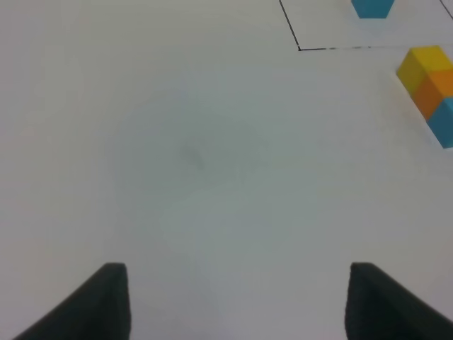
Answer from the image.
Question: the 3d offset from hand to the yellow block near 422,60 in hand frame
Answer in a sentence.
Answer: The move is 20.9 cm to the right, 0.2 cm up and 38.2 cm forward.

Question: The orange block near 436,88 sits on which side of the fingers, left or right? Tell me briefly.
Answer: Right, that's it.

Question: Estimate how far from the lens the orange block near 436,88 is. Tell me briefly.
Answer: Close to 45.8 cm.

